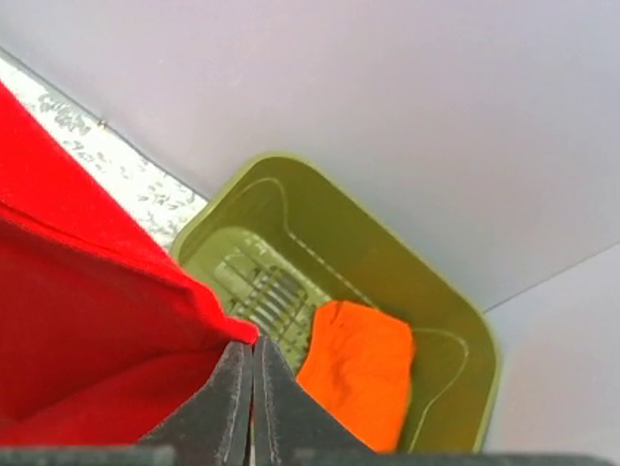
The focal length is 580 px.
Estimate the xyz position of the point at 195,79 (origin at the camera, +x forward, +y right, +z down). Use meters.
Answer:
(0.707, -0.140, -0.186)

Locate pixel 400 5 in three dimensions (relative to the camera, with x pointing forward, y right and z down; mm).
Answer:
(578, 86, -218)

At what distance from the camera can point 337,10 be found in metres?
0.599

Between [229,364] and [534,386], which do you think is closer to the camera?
[229,364]

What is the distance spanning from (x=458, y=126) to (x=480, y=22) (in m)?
0.110

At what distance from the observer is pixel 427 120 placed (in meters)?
0.646

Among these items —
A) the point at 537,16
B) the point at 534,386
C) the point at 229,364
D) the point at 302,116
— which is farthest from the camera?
the point at 302,116

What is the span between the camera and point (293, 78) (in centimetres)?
66.4

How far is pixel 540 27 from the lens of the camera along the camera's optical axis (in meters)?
0.552

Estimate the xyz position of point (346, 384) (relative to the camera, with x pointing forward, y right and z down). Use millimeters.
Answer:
(685, 43, 182)

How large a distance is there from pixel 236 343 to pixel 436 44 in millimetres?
520

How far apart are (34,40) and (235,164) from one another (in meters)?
0.311

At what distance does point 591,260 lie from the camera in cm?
68.0

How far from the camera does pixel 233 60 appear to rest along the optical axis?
0.673 m

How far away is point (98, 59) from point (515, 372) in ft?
2.078

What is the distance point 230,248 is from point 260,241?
1.72 inches

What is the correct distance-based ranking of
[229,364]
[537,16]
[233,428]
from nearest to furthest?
[233,428], [229,364], [537,16]

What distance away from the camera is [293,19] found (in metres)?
0.620

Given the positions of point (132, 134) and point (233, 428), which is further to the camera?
point (132, 134)

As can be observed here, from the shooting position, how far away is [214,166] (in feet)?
2.574

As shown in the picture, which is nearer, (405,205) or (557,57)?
(557,57)

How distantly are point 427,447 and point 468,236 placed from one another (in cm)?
25.8

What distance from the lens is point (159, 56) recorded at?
0.700m
